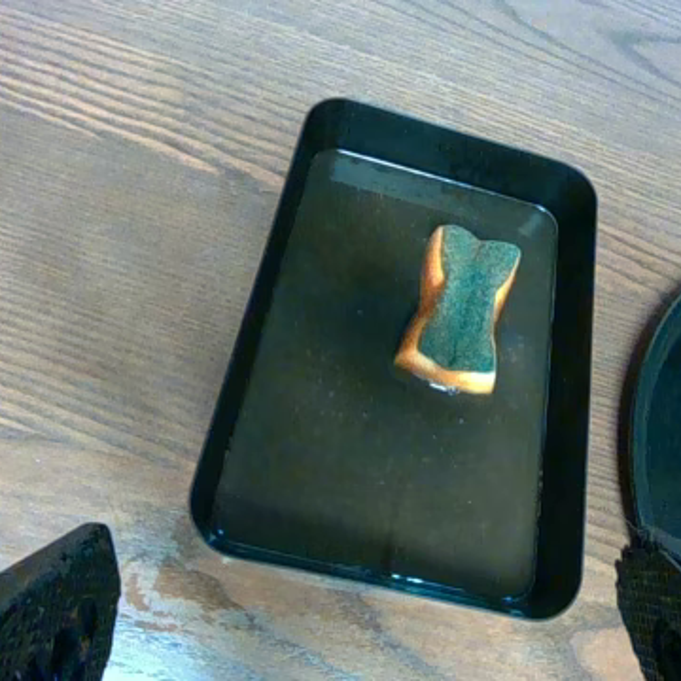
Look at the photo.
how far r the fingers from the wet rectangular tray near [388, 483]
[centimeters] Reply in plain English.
Around 23.5 cm, I'd say.

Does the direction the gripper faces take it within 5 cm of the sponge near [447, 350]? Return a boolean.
False

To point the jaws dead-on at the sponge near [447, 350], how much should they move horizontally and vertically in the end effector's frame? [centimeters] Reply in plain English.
To center the sponge near [447, 350] on the tool axis, the gripper moves 4.1 cm right and 7.8 cm down.

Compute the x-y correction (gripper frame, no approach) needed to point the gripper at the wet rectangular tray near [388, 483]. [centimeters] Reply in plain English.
The gripper should go 1.0 cm right and 13.9 cm down.

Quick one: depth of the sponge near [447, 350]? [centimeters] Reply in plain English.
Somewhere near 33.2 cm.

